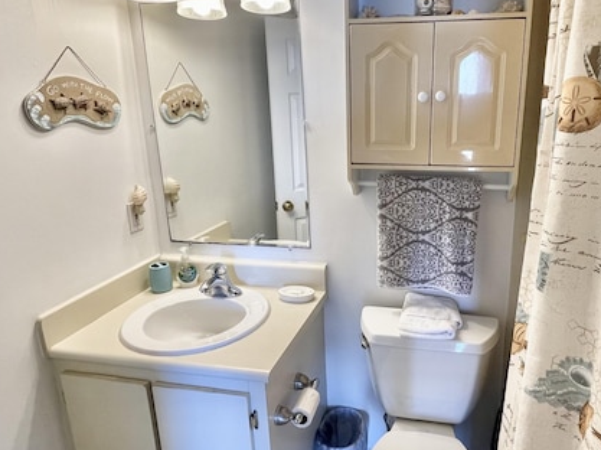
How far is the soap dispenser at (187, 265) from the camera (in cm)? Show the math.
Endpoints: (186, 245), (186, 287)
Physical span ≈ 16.7 cm
Span in the image = 287 - 245 = 42 px
Focal length ≈ 430 px
Distance from the camera = focal length × physical span / span in the image = 430 × 16.7 / 42 = 171.0 cm
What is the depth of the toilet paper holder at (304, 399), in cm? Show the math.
Endpoints: (301, 373), (279, 426)
Physical span ≈ 17.3 cm
Span in the image = √((301 - 279)² + (426 - 373)²) = 57 px
Distance from the camera = focal length × physical span / span in the image = 430 × 17.3 / 57 = 130.5 cm
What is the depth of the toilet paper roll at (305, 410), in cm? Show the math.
Endpoints: (315, 386), (297, 428)
Physical span ≈ 13.9 cm
Span in the image = √((315 - 297)² + (428 - 386)²) = 46 px
Distance from the camera = focal length × physical span / span in the image = 430 × 13.9 / 46 = 129.9 cm
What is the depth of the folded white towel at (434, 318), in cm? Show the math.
Endpoints: (398, 319), (462, 319)
Physical span ≈ 21.5 cm
Span in the image = 462 - 398 = 64 px
Distance from the camera = focal length × physical span / span in the image = 430 × 21.5 / 64 = 144.5 cm
